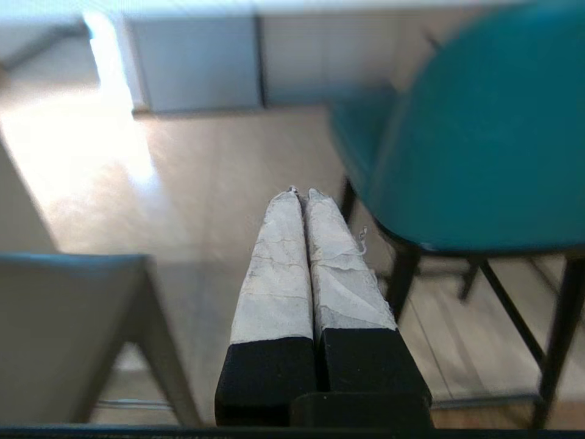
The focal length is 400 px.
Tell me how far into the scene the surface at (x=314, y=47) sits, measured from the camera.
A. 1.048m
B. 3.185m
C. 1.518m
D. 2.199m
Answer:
D
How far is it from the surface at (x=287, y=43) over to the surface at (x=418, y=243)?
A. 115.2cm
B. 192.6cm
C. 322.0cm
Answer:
B
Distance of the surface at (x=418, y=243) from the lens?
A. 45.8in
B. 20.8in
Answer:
B
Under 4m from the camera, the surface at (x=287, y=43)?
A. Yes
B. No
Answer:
A
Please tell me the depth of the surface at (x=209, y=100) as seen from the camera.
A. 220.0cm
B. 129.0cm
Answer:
A
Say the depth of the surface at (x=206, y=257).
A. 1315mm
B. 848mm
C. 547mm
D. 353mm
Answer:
A
